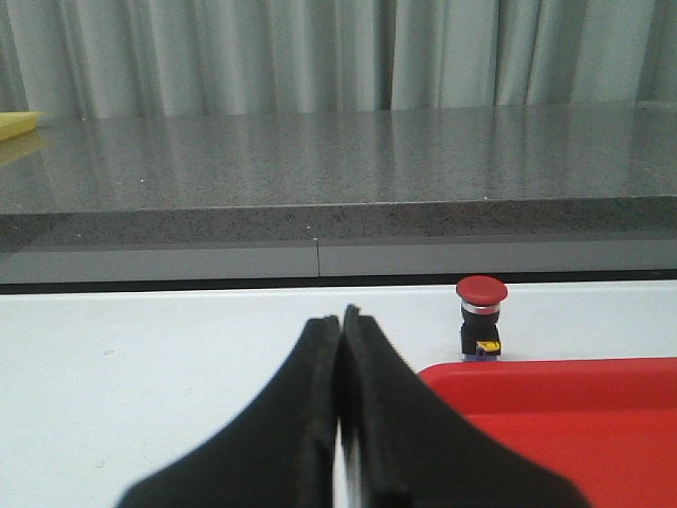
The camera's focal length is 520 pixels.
Which is nearer in depth, the point at (280, 79) or the red button near (481, 315)? -> red button near (481, 315)
If I'm looking through this camera, how far away is the point at (630, 43)? (Unit: centimeters) Leave out the unit. -> 104.8
Could you tell me how far apart the red button near (481, 315) and the point at (630, 43) really are? (Unit: centimeters) Leave out the unit. -> 92.0
Give the depth of the point at (81, 116) relative to the camera. (Unit: centimeters) Leave out the unit. -> 115.7
In this picture, how far from the camera is the point at (120, 110)? (Unit: centimeters) Leave out the unit. -> 112.6
Let me know the depth of the point at (648, 90). (Unit: centimeters) Leave out the unit. -> 109.4
